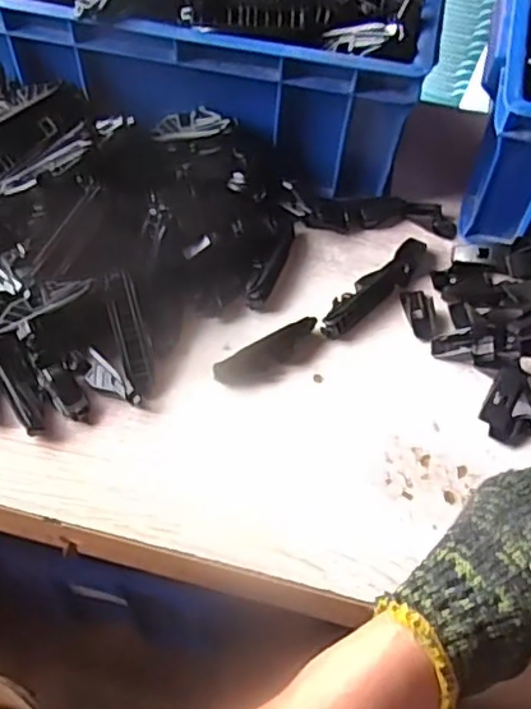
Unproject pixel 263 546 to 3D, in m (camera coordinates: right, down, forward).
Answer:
(-0.001, 0.112, 0.414)

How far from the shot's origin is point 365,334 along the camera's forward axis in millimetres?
506

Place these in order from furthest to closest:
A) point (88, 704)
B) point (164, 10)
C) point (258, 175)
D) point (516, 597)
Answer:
point (88, 704) > point (258, 175) > point (164, 10) > point (516, 597)

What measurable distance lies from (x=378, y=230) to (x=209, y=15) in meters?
0.196

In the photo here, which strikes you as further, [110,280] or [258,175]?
[258,175]

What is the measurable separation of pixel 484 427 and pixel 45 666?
923 millimetres

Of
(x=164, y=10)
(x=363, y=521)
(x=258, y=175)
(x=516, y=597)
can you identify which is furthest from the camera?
(x=258, y=175)

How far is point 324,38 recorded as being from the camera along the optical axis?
1.626ft

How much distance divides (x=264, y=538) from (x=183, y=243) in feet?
0.675

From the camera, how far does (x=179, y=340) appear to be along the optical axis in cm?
48.2

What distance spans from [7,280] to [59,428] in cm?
10.3

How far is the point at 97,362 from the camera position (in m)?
0.455

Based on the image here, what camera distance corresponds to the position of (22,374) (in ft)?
1.489

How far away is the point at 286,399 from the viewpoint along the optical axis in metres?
0.472

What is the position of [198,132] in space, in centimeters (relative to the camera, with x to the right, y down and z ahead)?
(-4.9, -16.3, 52.9)

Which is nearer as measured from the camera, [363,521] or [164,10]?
[363,521]

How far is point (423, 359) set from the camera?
49.2 cm

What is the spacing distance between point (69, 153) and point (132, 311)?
111mm

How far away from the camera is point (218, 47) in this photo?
47.9 centimetres

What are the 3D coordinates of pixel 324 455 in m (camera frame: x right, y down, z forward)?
(0.038, 0.065, 0.454)

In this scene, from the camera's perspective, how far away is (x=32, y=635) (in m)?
1.103

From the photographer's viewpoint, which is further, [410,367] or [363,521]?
[410,367]

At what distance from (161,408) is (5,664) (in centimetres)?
83.5
